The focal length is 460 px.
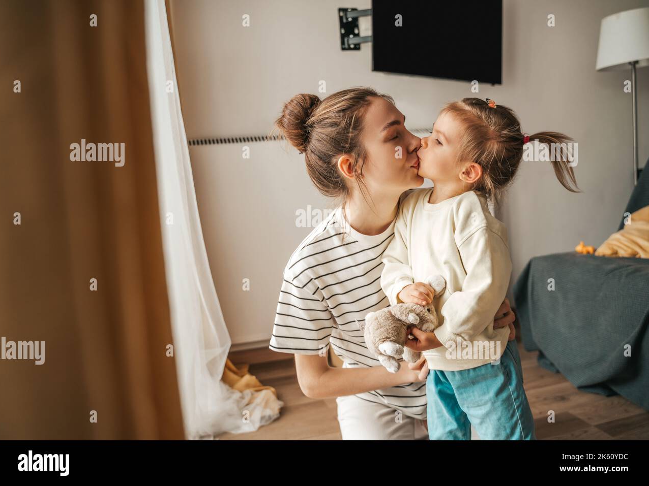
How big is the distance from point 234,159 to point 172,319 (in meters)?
0.75

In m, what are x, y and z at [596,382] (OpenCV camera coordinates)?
(0.94, 0.48, 1.58)

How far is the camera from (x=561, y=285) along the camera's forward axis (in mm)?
1784

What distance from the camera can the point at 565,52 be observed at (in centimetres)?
222

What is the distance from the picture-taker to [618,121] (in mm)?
2155

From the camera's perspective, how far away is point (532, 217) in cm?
213

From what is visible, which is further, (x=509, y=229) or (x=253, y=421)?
(x=509, y=229)

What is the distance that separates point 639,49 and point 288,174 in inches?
67.9

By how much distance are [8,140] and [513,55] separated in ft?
6.92

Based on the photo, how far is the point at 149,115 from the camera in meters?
0.98

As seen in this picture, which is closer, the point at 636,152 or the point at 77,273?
the point at 77,273

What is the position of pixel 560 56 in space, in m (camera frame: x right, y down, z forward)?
(1.14, -0.90, 2.20)

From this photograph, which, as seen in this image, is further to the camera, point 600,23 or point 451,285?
point 600,23

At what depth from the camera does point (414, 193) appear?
2.75ft

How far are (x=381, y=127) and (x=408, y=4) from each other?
115 cm

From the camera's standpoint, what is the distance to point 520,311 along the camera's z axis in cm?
202

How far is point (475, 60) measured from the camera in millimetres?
1766

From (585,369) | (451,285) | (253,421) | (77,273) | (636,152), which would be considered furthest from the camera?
(636,152)

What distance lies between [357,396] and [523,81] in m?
1.81

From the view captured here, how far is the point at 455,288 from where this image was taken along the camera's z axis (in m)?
0.69

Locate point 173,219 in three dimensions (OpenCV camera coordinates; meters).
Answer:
(-0.39, -0.06, 1.18)

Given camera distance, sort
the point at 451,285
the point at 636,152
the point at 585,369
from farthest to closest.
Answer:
the point at 636,152, the point at 585,369, the point at 451,285

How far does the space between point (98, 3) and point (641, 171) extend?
89.3 inches
